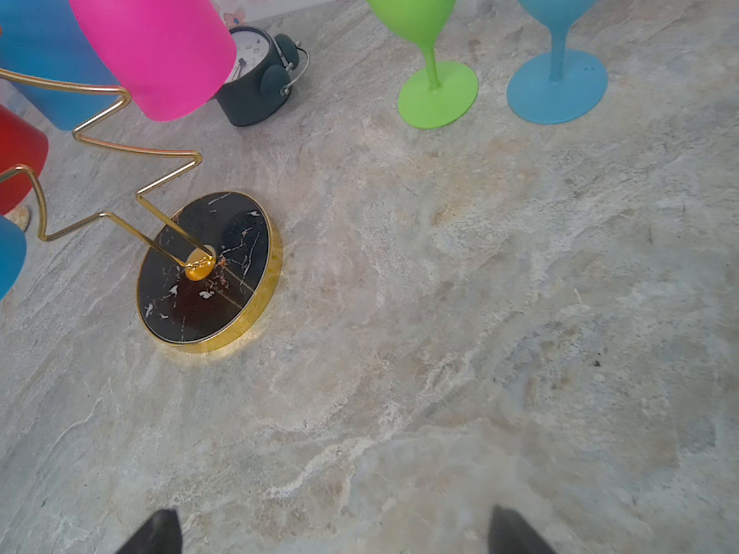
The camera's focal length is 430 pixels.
How far away from the viewer does point column 518, row 48 sit, in centimeters? Answer: about 41.2 centimetres
Point column 628, row 159 is how far from the camera, in centimeters? Answer: about 33.6 centimetres
Which of point column 497, row 342 and point column 579, row 69 is at the greater distance from the camera? Answer: point column 579, row 69
In this picture, how far from the camera is point column 199, row 307, in centimeters? Answer: about 37.7 centimetres
I need to know: is point column 111, row 166 nearer the camera than point column 277, row 218 is? Yes or no? Answer: no
